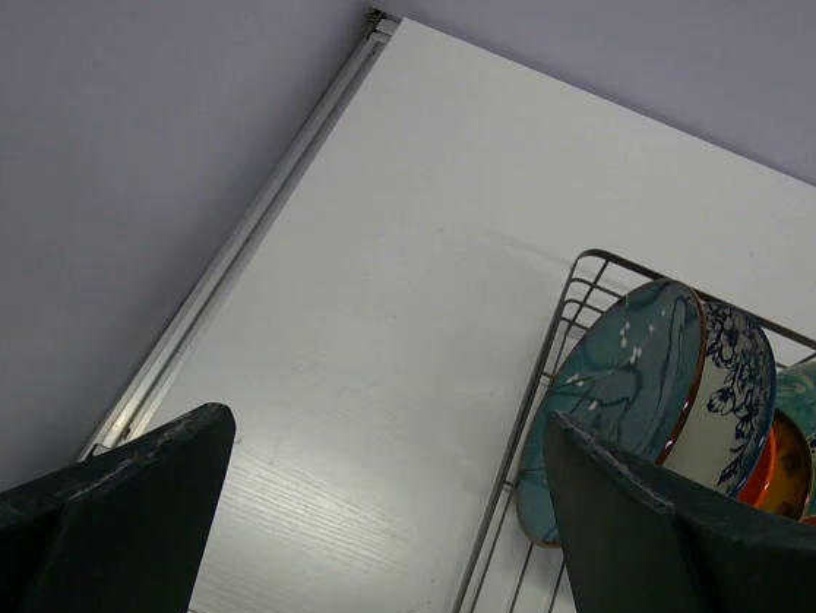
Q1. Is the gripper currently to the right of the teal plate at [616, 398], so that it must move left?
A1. No

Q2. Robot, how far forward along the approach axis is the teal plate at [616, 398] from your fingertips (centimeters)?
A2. 15

